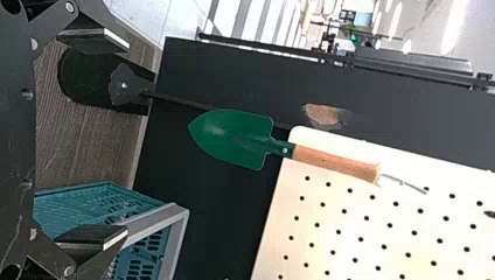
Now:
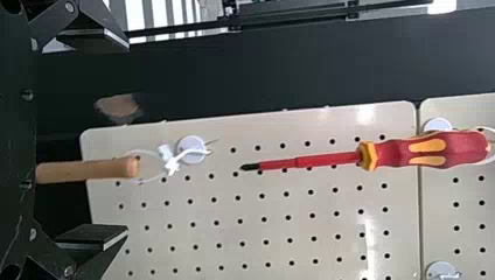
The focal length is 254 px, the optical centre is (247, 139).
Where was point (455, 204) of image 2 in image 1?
out of view
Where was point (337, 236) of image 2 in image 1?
out of view
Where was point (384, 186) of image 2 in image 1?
out of view
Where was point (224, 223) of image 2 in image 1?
[391, 250]
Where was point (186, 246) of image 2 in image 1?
[346, 256]
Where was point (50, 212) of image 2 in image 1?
[231, 179]
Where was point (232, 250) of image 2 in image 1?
[390, 278]
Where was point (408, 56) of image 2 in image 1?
out of view
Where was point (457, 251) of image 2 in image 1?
out of view
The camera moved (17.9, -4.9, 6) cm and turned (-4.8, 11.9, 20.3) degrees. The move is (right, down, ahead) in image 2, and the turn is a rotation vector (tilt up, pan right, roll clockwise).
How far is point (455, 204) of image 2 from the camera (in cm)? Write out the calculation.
In image 1: out of view, so can't triangulate
Depth by eye ≈ 30.0 cm
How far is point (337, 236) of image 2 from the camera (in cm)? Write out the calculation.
In image 1: out of view, so can't triangulate
Depth by eye ≈ 30.8 cm
